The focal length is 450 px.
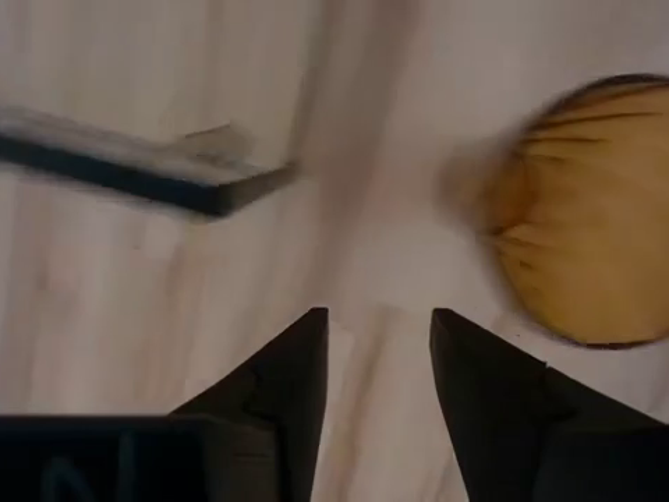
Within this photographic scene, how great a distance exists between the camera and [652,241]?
299mm

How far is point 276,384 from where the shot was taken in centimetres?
6.8

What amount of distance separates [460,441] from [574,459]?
3.8 centimetres

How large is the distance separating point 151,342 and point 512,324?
0.847 feet

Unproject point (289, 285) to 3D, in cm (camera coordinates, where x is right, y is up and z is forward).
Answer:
(-3.1, -2.4, 31.5)

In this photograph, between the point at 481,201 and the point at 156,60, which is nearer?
the point at 156,60

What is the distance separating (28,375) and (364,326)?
0.822 feet

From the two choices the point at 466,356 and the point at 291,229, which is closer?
the point at 466,356

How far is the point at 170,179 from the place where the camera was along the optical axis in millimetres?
128

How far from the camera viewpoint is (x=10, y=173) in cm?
30.5

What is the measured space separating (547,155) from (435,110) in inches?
3.10

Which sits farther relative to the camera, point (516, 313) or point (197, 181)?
point (516, 313)

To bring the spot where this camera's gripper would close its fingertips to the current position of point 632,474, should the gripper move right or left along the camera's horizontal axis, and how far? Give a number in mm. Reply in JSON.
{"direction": "right", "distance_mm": 16}

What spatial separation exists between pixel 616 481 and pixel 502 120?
27.8 cm

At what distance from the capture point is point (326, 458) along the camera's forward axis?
0.340 m

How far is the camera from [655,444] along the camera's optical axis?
0.040m

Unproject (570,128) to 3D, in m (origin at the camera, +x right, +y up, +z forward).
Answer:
(0.153, 0.079, 0.287)

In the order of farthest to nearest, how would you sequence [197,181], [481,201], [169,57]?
[481,201] → [169,57] → [197,181]

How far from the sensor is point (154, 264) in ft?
1.035

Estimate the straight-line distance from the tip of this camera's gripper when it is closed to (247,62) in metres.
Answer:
0.196

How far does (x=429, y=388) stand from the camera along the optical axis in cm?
32.5

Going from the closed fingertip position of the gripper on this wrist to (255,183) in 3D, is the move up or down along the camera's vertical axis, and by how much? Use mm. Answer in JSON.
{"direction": "up", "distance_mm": 48}

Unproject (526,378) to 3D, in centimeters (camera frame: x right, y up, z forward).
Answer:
(3.0, -2.0, 6.9)

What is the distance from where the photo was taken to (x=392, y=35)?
11.09 inches

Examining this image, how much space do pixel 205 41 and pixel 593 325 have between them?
1.014 feet

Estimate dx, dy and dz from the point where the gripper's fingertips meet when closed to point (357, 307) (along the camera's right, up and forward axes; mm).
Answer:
(3, -19, 207)

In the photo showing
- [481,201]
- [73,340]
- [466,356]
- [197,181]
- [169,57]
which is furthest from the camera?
[73,340]
